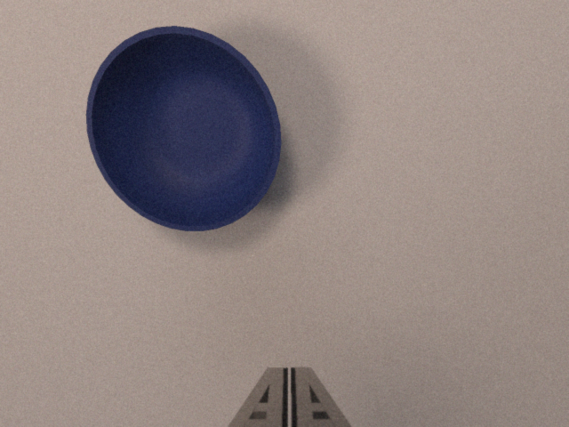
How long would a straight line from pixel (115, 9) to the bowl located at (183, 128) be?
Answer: 7 centimeters
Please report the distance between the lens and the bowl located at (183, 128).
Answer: 22 centimeters
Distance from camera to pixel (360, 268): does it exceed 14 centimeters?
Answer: Yes
